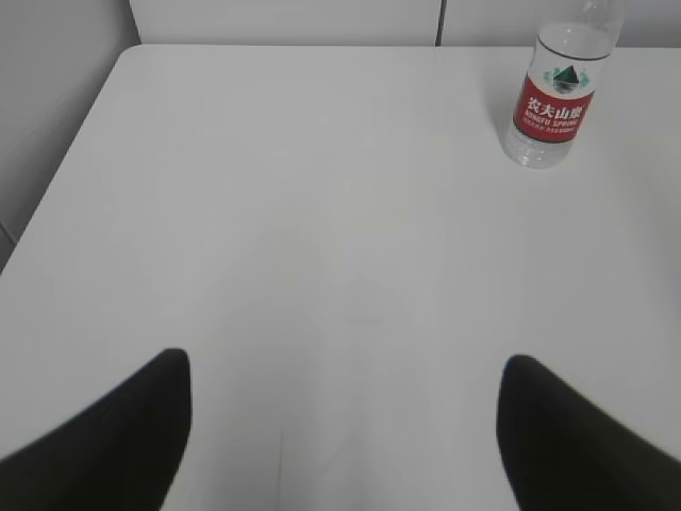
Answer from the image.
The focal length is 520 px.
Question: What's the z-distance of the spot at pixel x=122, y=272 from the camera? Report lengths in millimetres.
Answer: 452 millimetres

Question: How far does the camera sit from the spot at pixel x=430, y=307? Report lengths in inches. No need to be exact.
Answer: 17 inches

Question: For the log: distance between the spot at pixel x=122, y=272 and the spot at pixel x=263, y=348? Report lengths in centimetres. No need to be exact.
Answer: 15 centimetres

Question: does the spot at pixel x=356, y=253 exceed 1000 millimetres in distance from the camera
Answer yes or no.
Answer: no

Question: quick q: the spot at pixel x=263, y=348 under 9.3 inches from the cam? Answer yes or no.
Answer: no

